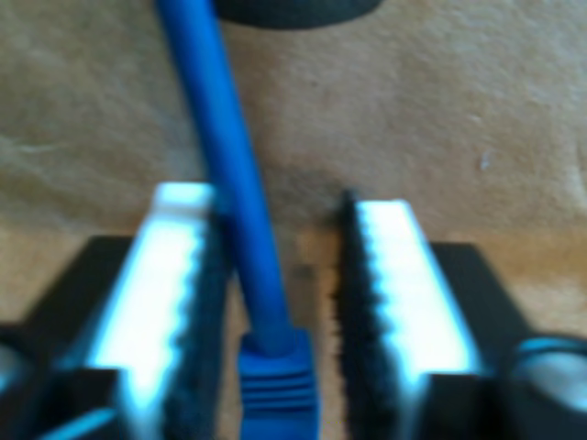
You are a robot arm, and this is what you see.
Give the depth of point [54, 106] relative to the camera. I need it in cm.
8.6 cm.

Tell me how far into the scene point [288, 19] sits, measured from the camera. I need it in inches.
3.1 in.

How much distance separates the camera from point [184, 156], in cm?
8.9 cm.

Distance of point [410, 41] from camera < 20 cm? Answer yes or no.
Yes.

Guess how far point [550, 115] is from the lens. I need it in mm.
86 mm.

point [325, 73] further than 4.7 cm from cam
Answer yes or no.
Yes.

